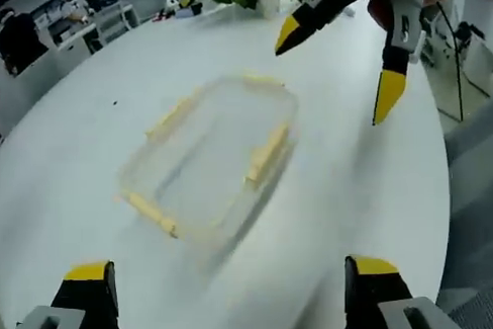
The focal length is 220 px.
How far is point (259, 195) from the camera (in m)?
0.221
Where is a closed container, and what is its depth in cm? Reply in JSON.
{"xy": [205, 157], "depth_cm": 26.3}
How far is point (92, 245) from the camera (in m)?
0.210
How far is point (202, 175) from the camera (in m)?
0.248
